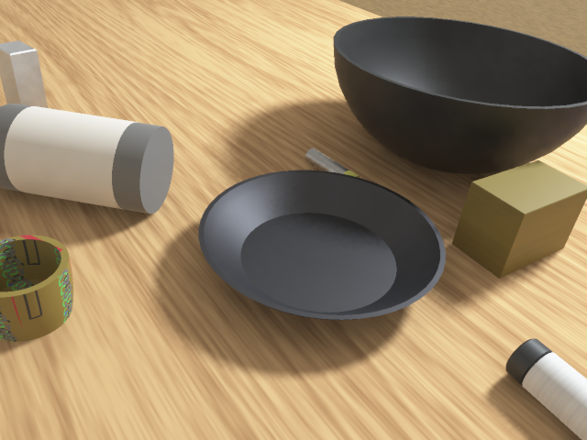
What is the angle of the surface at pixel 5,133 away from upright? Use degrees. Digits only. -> 47
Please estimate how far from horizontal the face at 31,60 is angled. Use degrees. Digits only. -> 90
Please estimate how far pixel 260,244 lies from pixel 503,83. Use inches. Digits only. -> 10.5
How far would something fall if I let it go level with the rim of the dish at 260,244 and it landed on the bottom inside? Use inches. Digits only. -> 0.7
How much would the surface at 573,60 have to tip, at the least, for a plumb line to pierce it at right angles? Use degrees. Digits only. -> 80
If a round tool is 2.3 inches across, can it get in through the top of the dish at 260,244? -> yes
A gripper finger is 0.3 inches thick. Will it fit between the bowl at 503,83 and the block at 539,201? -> yes
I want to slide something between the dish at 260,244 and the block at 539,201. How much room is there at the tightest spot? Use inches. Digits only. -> 0.7
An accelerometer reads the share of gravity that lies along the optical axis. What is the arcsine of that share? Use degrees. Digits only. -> 35
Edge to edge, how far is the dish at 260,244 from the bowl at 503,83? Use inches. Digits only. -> 1.5
